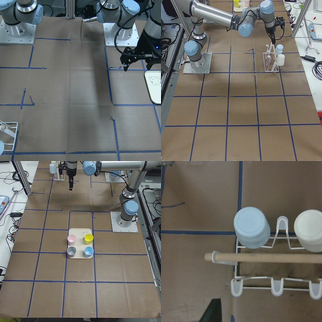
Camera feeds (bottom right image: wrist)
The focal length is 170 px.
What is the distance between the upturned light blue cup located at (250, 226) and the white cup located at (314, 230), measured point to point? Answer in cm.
10.9
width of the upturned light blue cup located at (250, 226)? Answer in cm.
6.1
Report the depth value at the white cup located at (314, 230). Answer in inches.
11.6
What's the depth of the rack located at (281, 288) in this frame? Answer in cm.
27.9
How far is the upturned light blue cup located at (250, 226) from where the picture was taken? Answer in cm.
30.3
